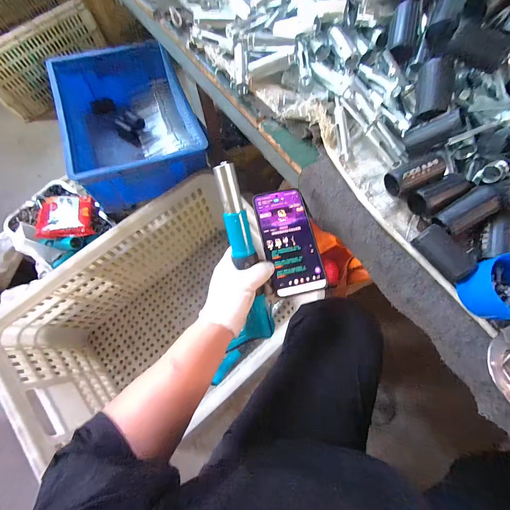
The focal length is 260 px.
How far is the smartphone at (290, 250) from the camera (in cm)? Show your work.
Edge pixels: (277, 191), (302, 294)
True span parallel to the image plane ≈ 15.5 cm
Span in the image = √((302 − 277)² + (294 − 191)²) = 106 px
Depth = focal length × true span ÷ span in the image = 260 × 15.5 ÷ 106 = 38.0 cm
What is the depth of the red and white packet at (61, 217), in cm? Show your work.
Edge pixels: (36, 217), (92, 217)
True span parallel to the image plane ≈ 13.6 cm
Span in the image = 92 − 36 = 56 px
Depth = focal length × true span ÷ span in the image = 260 × 13.6 ÷ 56 = 63.1 cm
